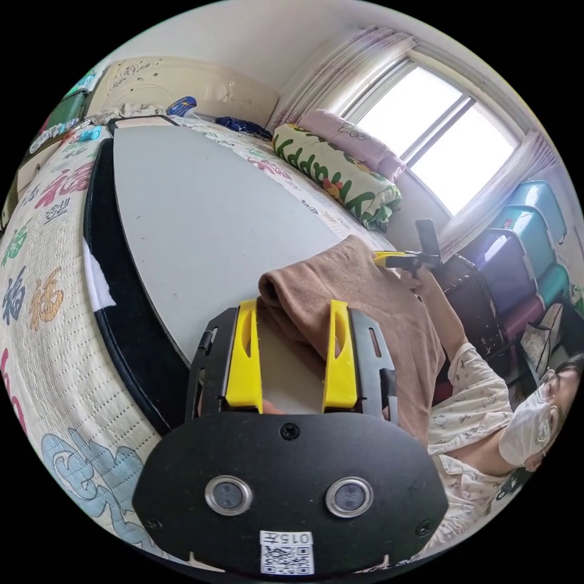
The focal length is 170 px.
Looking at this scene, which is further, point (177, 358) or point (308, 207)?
point (308, 207)

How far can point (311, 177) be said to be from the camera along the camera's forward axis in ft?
3.579

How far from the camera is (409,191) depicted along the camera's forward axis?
48.62 inches

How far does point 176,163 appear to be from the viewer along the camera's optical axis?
305 mm

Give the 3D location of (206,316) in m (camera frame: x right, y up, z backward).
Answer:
(-0.096, -0.020, -0.173)

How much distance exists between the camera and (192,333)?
15.4cm

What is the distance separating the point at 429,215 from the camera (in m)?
1.208

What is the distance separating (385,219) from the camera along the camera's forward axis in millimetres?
1107

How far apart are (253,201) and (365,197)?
2.908ft

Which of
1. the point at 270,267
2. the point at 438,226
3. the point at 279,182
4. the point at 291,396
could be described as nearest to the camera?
the point at 291,396

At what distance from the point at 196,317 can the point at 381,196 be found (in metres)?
1.187

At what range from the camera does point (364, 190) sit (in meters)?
0.912

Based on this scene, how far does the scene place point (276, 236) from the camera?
32.8 cm

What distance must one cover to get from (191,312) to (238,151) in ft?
2.989

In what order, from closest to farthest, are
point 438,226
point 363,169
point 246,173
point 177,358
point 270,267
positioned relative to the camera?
point 177,358
point 270,267
point 246,173
point 363,169
point 438,226

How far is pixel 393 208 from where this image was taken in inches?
47.52

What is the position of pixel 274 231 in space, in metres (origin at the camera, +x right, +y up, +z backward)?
(-0.039, 0.136, -0.336)

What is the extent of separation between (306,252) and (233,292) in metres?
0.201

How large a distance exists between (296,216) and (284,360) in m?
0.383

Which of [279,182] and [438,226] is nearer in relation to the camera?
[279,182]

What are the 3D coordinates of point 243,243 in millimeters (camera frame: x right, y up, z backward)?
(-84, 89, -267)

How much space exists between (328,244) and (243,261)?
0.904 feet
